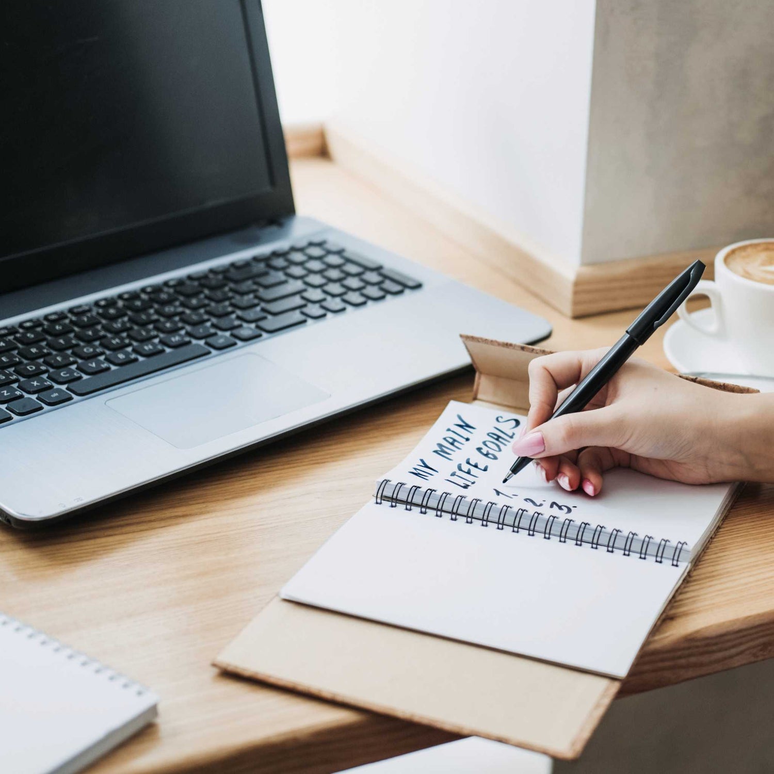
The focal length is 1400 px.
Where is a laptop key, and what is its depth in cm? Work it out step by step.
Position in the image: (139, 370)
Opposite edges: (70, 390), (207, 348)
Apparent span = √((207 - 70)² + (390 - 348)²) = 143 px
True span ≈ 7.4 cm
Distance from the camera = focal length × true span / apparent span = 1400 × 7.4 / 143 = 72.4 cm
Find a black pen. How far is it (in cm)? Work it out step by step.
Position in the image: (625, 348)
Opposite edges: (502, 482), (702, 264)
Apparent span = √((702 - 502)² + (482 - 264)²) = 296 px
True span ≈ 13.7 cm
Distance from the camera = focal length × true span / apparent span = 1400 × 13.7 / 296 = 64.8 cm
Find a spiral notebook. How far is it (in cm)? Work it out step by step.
Position in the image: (482, 583)
Opposite edges: (235, 673), (738, 487)
Apparent span = √((738 - 235)² + (673 - 487)²) = 536 px
True span ≈ 22.0 cm
Distance from the camera = focal length × true span / apparent span = 1400 × 22.0 / 536 = 57.5 cm
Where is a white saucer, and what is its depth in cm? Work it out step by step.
Position in the image: (700, 349)
Opposite edges: (665, 334), (749, 371)
Apparent span = √((749 - 665)² + (371 - 334)²) = 92 px
True span ≈ 5.0 cm
Distance from the camera = focal length × true span / apparent span = 1400 × 5.0 / 92 = 76.1 cm
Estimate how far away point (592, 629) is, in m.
0.553
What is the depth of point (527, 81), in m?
0.841
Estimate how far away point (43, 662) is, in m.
0.544
